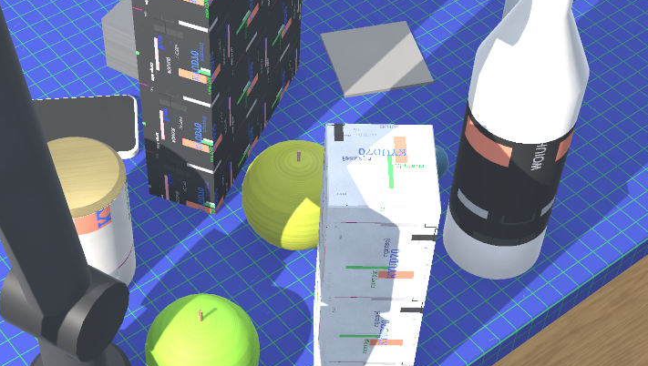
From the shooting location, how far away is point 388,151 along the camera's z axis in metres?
0.759

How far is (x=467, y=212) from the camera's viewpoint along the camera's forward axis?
0.913 m

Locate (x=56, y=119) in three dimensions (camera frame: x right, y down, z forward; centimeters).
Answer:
(-21.9, -5.2, 103.0)

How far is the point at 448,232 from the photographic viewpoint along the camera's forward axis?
953mm

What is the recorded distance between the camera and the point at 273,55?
1006mm

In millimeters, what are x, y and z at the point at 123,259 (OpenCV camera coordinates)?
(-143, 54, 901)

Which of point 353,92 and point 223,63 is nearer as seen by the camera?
point 223,63

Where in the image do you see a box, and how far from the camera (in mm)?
[373, 254], 763 mm

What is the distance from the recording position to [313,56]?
1105 millimetres

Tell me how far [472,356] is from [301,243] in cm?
14.9

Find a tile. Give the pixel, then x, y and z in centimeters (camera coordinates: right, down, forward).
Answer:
(375, 59), at (4.5, -10.8, 110.2)

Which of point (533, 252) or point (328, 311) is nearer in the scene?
point (328, 311)

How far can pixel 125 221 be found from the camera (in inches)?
34.67

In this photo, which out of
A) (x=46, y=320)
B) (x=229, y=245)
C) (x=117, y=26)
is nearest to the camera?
(x=46, y=320)

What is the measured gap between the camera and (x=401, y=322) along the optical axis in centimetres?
81.7

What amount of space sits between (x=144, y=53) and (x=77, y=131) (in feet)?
0.562

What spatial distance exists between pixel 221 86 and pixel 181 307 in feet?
0.539

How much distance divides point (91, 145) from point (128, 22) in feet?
0.658

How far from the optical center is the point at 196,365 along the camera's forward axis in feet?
2.680
